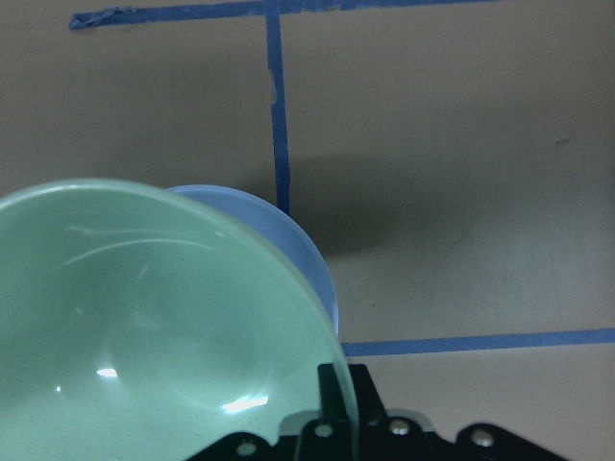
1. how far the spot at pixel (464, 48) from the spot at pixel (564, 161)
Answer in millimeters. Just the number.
105
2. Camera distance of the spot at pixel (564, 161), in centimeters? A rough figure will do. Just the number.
31
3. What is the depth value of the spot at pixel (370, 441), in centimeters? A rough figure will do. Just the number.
11
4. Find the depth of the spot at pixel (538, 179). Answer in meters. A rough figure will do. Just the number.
0.31
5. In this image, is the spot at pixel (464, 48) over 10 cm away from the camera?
yep
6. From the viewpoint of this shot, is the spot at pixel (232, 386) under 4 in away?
nope
